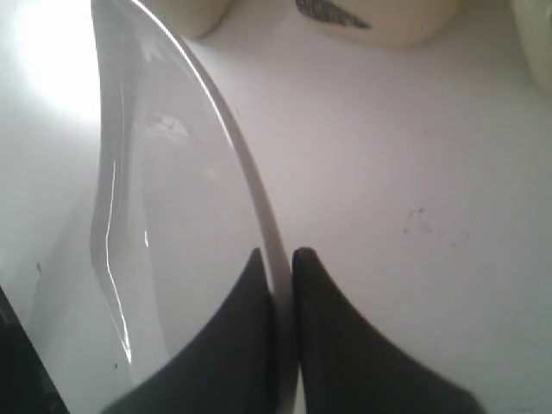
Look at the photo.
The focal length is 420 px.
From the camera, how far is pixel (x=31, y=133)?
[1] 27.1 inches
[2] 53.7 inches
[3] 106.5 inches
1

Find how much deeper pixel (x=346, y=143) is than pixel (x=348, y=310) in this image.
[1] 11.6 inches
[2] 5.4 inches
1

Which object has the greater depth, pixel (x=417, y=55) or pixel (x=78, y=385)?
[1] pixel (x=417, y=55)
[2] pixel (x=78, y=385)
2

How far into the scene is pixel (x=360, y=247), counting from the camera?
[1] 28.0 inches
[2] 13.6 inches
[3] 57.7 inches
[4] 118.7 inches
2

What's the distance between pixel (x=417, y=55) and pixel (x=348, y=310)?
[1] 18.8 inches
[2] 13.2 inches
2

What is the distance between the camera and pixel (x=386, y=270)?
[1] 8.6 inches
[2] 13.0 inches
2

